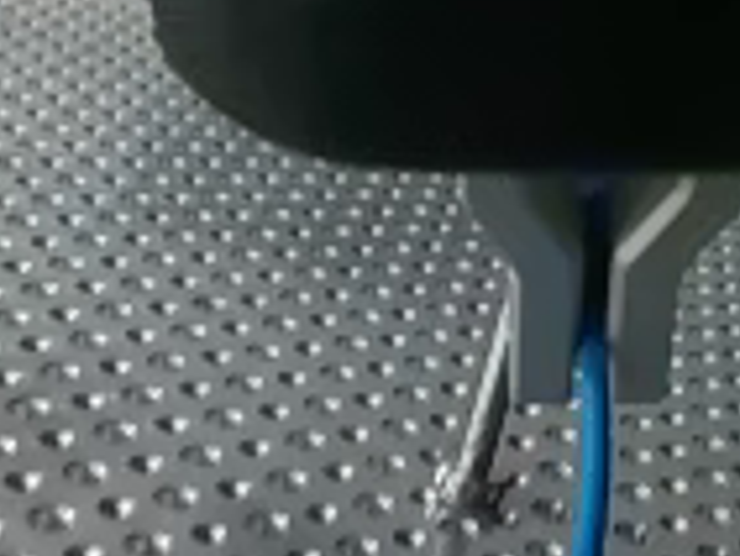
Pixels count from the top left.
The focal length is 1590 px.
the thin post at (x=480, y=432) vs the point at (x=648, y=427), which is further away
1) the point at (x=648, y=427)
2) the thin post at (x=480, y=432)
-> 1
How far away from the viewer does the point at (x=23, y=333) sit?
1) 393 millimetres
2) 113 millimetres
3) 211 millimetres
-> 1
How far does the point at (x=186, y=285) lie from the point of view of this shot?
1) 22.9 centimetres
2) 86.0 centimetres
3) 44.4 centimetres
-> 3
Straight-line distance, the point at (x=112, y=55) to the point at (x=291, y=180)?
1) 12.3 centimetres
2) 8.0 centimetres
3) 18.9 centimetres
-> 1
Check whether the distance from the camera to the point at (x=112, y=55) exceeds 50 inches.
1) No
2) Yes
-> 1
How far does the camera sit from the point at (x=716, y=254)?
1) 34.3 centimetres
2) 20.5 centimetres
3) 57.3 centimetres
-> 3
